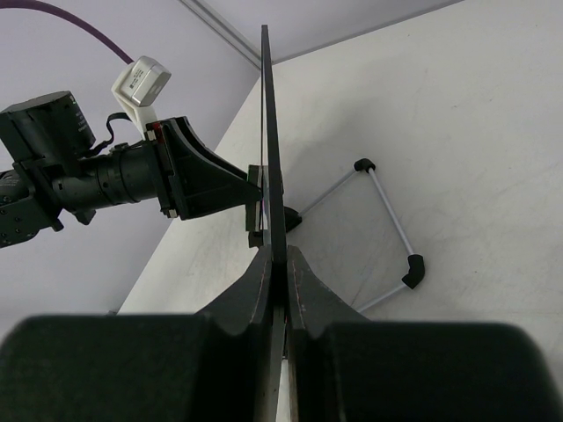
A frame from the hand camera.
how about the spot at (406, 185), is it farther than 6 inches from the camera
yes
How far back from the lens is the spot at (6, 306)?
28.7 inches
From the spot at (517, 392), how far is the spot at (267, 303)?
2.6 inches
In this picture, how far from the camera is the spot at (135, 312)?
27.4 inches
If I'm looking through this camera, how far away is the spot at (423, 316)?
9.3 inches
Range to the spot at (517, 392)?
1.2 inches
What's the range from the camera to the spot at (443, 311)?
9.0 inches
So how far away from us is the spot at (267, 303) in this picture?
3.6 inches
